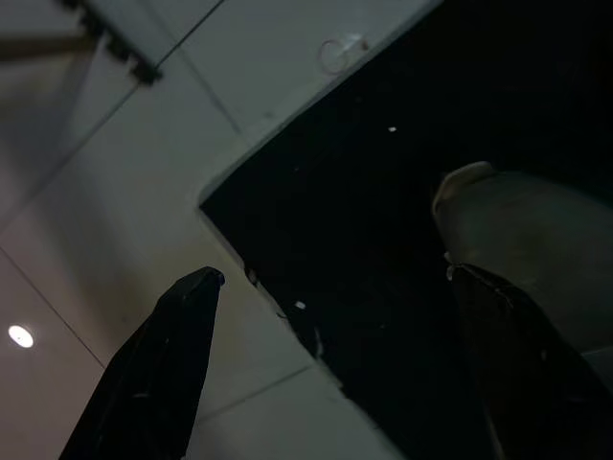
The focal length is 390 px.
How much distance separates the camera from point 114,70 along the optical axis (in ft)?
2.16

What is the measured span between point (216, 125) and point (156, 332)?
0.57 meters

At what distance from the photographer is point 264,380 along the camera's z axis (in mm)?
641

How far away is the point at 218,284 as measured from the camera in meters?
0.11

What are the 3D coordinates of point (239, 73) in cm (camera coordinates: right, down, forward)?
(-10.7, -23.5, 59.2)

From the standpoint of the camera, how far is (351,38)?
0.54m

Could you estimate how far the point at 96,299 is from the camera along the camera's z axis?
2.584 ft

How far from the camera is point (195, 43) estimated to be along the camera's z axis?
2.013 ft

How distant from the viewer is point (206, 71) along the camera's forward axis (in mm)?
612

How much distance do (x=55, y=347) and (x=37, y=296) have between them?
113 mm

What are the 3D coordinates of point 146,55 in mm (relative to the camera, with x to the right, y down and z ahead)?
(-265, -279, 627)

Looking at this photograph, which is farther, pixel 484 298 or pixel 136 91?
pixel 136 91

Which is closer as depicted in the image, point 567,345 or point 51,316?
point 567,345

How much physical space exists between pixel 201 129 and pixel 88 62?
245mm

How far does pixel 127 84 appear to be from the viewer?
658mm

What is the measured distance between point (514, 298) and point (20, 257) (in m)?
0.98

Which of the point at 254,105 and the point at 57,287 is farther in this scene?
the point at 57,287
